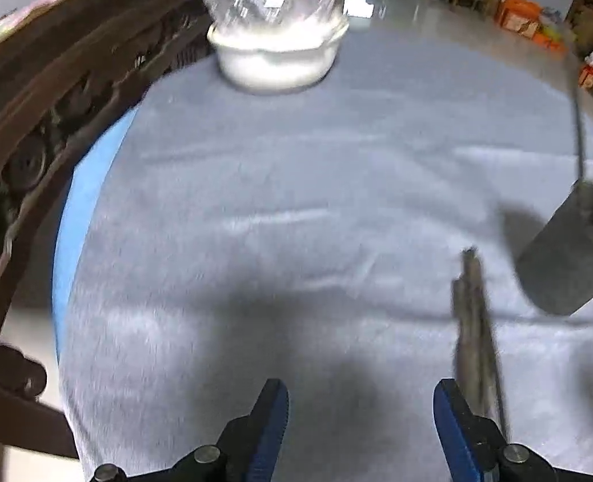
### I'd like the distance from the camera to the spot at pixel column 418, row 100.
0.435 metres

### I'd like the distance from the camera to the spot at pixel column 408, row 73.
0.487 metres

### I'd like the distance from the camera to the spot at pixel column 89, row 91.
0.366 metres

### I'd like the distance from the camera to the spot at pixel column 114, row 275.
0.269 metres

### I'd like the distance from the camera to the spot at pixel column 468, row 337.
0.227 metres

### I'd like the distance from the camera to the spot at pixel column 207, row 303.
0.253 metres

